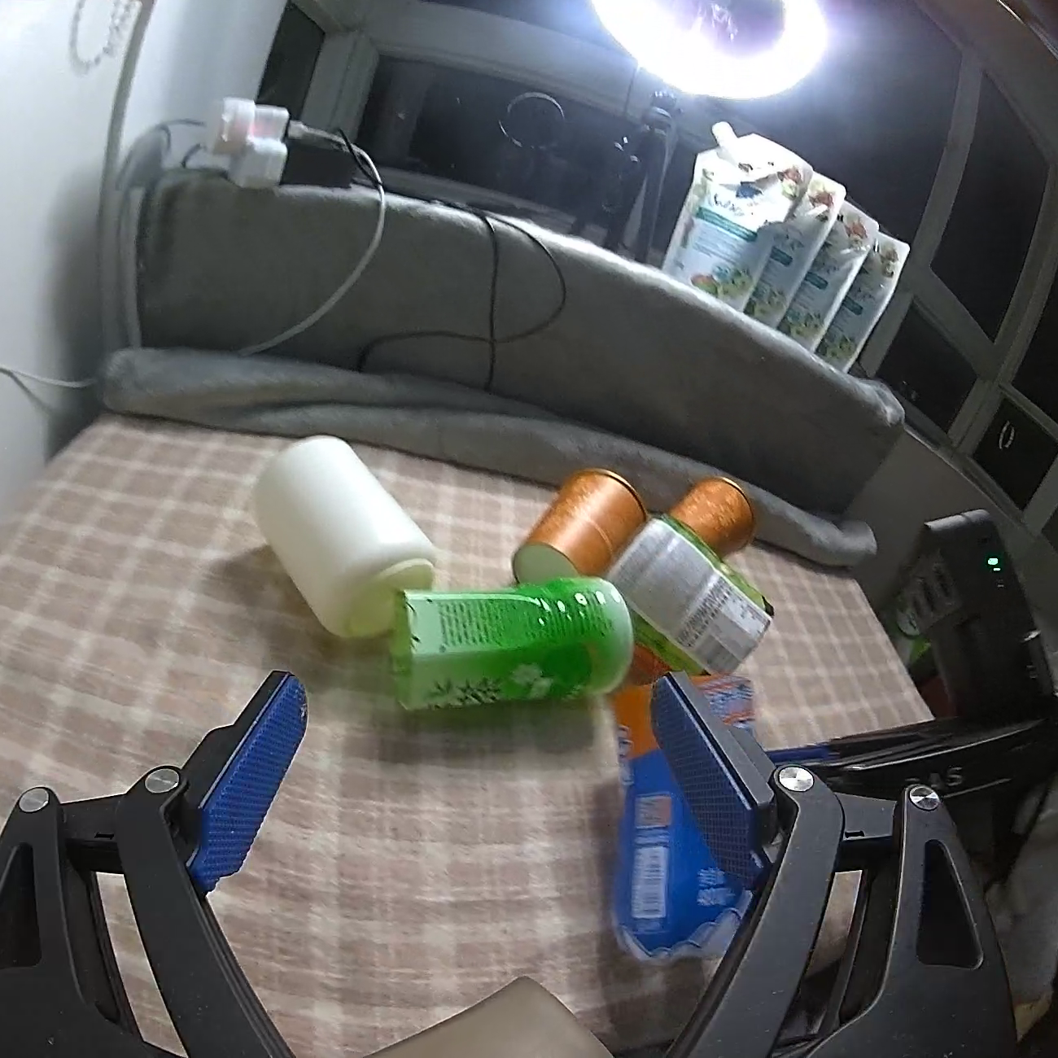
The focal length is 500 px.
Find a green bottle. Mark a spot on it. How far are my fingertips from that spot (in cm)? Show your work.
Where the fingertips would meet: at (478, 672), depth ≈ 13.1 cm
Green bottle: at (558, 637), depth ≈ 23.5 cm
Ahead = object depth - fingertip depth = 23.5 - 13.1 = 10.4 cm
Right of the fingertips ≈ 3.8 cm
Down from the fingertips ≈ 1.1 cm
Distance = √(ahead² + right² + down²) = √(10.4² + 3.8² + 1.1²) = 11.1 cm
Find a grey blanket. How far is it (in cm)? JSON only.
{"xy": [653, 383], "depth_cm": 42.5}
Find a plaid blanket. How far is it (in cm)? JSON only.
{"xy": [427, 861], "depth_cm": 18.7}
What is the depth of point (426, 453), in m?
0.414
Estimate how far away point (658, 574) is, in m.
0.271
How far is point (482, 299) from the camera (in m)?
0.372
